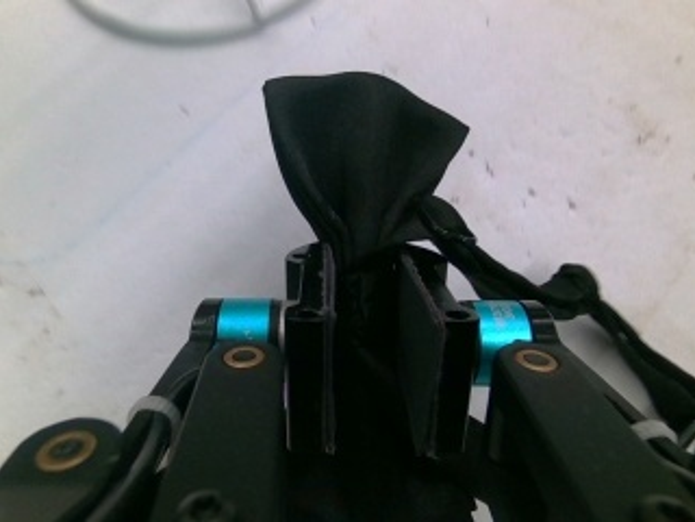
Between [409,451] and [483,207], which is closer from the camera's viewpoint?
[409,451]

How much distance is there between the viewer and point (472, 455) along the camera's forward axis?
83mm

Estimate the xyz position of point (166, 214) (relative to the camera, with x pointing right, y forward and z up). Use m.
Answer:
(-0.065, 0.163, 0.017)

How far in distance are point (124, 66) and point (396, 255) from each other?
158 mm

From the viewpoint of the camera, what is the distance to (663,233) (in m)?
0.17

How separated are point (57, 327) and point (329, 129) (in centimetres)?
12.1

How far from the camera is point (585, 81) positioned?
0.19m

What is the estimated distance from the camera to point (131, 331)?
149 millimetres

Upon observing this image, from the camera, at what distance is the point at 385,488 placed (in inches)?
3.17

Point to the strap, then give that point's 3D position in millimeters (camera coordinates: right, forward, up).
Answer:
(617,327), at (85, 154, -21)

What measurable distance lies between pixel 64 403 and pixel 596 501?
0.15 meters

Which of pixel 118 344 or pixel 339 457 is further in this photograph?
pixel 118 344

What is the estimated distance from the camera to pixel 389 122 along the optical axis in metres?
0.09

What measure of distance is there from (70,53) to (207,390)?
0.609 ft

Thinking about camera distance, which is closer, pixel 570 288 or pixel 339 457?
pixel 339 457

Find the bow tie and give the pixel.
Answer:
(361, 164)

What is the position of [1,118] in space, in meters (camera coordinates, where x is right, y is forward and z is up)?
(-0.136, 0.174, 0.056)

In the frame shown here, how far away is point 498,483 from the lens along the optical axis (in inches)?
2.98

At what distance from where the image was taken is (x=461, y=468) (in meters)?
0.08
